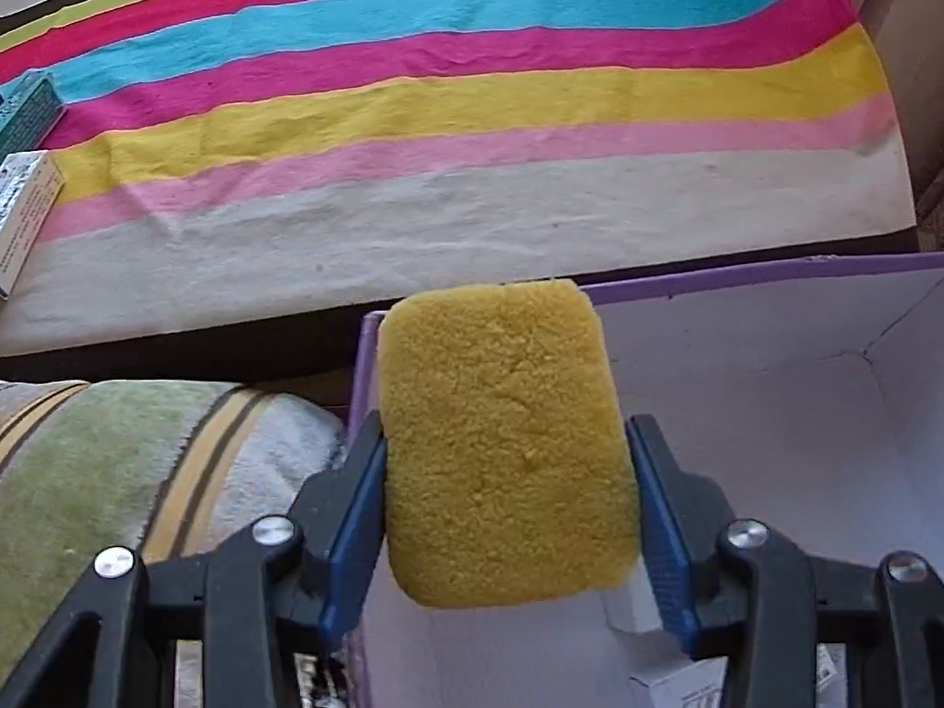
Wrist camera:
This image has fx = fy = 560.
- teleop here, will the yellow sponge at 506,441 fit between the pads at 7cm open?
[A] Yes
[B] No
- [A]
